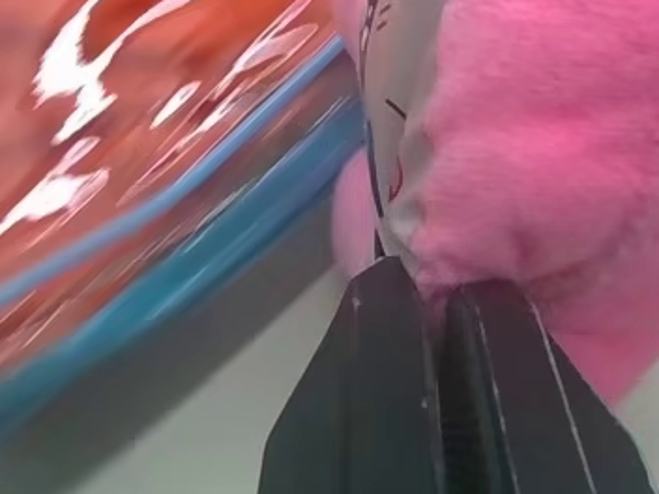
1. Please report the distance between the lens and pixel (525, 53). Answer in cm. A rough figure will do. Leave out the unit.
7
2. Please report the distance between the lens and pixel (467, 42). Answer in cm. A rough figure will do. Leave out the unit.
8
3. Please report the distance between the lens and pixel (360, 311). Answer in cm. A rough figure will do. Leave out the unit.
7
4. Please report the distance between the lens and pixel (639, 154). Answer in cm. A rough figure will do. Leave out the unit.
8
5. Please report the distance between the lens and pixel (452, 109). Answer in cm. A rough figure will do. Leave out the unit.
8
